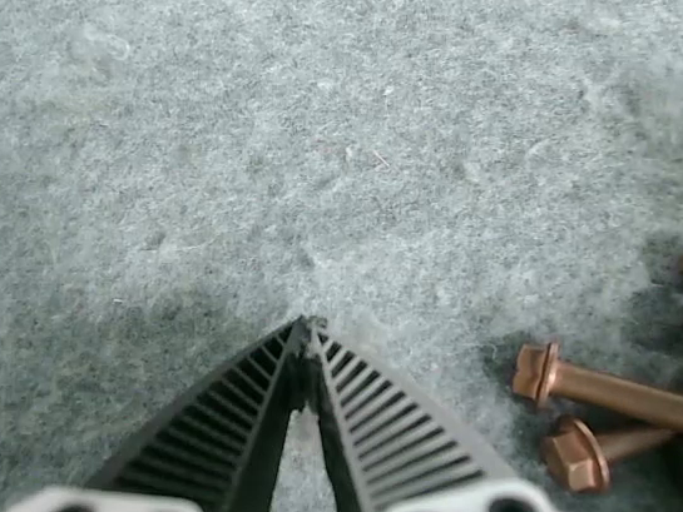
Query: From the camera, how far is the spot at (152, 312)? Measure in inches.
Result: Looks like 6.8 in.
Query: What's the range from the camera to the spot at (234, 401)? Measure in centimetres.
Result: 10.6 cm.
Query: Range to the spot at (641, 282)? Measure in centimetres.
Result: Looks like 17.8 cm.
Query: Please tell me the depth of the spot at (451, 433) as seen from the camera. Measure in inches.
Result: Roughly 3.7 in.
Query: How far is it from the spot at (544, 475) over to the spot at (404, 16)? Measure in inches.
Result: About 6.4 in.
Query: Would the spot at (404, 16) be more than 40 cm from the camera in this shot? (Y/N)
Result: N
